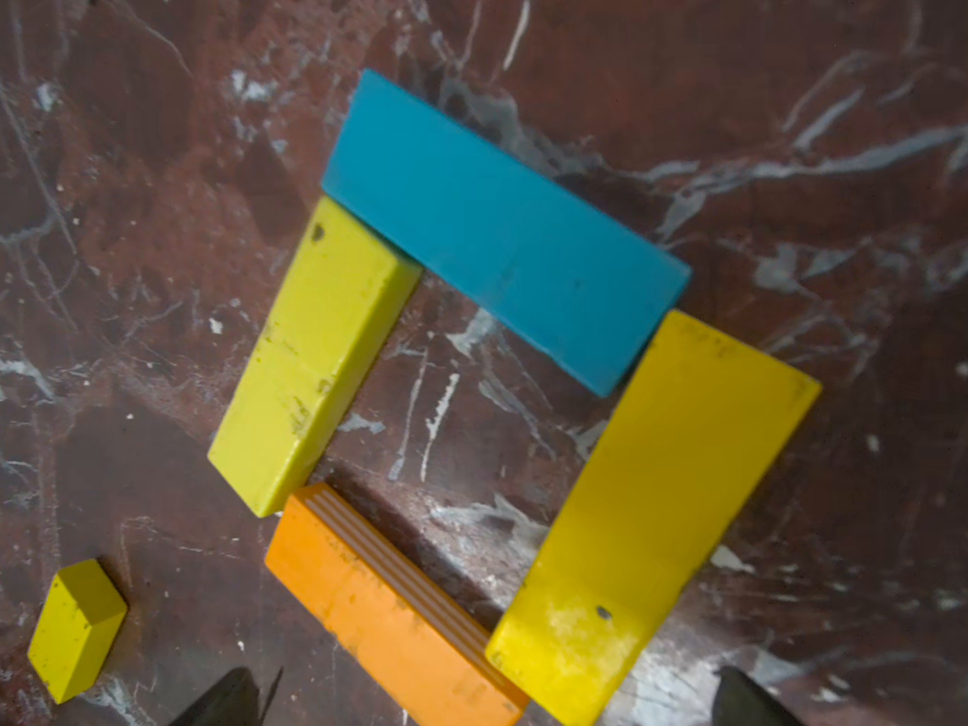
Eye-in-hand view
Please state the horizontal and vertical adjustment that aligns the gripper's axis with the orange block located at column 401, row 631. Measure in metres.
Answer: 0.023 to the left and 0.020 down
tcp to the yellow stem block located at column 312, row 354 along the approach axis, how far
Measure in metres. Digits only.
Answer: 0.063
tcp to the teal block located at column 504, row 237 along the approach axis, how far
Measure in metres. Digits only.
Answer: 0.049
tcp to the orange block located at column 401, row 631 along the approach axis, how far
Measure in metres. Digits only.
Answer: 0.031
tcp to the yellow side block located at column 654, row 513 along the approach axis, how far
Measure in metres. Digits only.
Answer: 0.019
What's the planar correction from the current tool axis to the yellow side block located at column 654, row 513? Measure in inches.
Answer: 1.4 to the right and 1.1 up
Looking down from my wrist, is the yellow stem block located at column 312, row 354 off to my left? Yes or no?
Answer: yes
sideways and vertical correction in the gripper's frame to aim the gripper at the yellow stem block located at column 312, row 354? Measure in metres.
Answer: 0.048 to the left and 0.044 up
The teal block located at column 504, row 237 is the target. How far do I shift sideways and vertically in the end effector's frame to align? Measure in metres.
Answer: 0.004 to the right and 0.075 up
